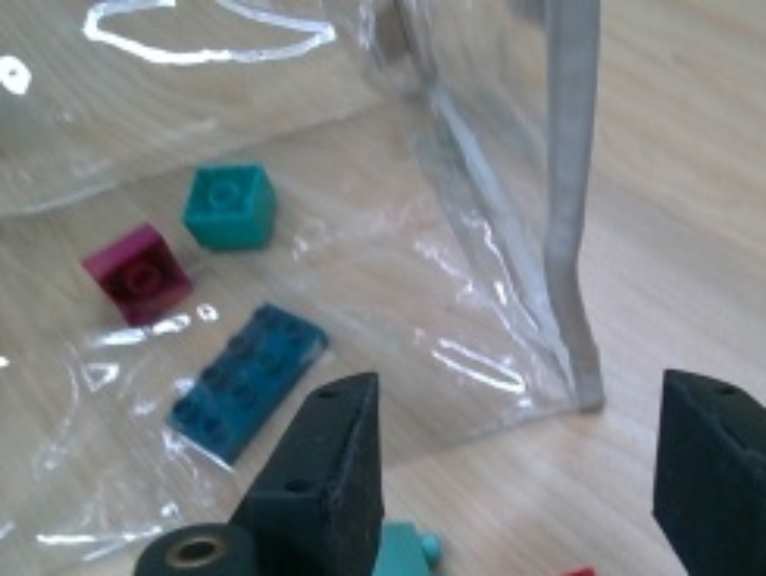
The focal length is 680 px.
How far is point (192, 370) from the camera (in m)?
0.28
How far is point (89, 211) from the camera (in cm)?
33.4
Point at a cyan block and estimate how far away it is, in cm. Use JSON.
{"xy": [232, 195], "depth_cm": 29.8}
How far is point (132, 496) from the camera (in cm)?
25.5
